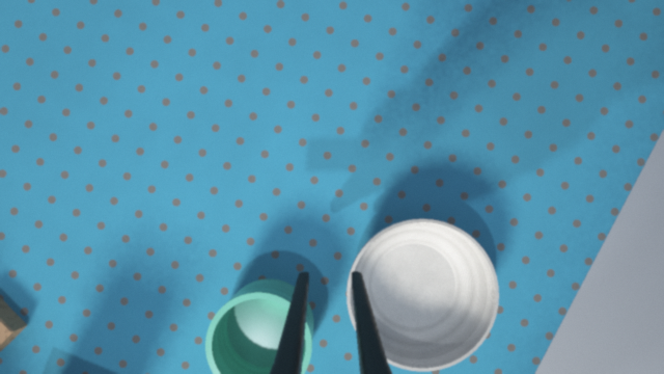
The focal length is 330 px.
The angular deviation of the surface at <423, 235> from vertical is 57°.
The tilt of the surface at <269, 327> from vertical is 90°.
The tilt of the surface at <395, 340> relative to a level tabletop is 39°.
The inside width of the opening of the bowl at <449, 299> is 0.08 metres.
